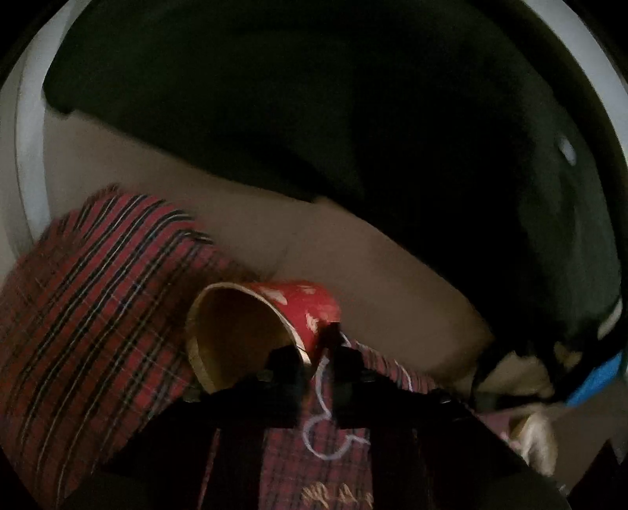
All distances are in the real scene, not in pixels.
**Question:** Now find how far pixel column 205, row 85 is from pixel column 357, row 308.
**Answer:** 0.180 m

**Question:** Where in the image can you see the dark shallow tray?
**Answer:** no dark shallow tray visible

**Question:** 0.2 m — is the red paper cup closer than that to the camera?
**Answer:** yes

